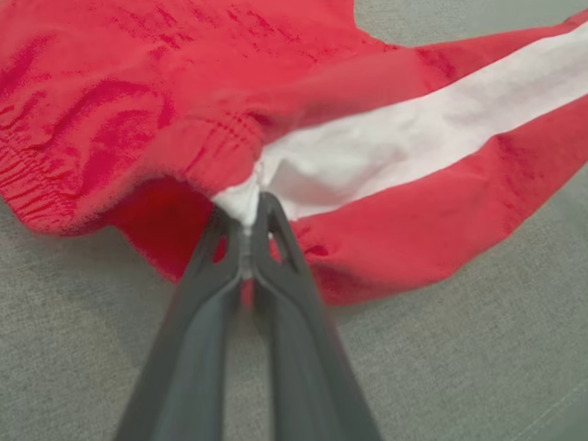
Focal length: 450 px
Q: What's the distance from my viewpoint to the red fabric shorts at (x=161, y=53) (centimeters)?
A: 23.9 centimeters
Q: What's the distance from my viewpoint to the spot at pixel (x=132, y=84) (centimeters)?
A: 20.7 centimeters
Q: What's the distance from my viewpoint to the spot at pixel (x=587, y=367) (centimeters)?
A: 27.7 centimeters
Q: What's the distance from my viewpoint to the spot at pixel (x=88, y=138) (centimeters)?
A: 18.3 centimeters
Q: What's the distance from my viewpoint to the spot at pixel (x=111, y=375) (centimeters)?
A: 17.1 centimeters
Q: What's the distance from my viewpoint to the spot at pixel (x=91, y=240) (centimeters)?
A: 18.8 centimeters
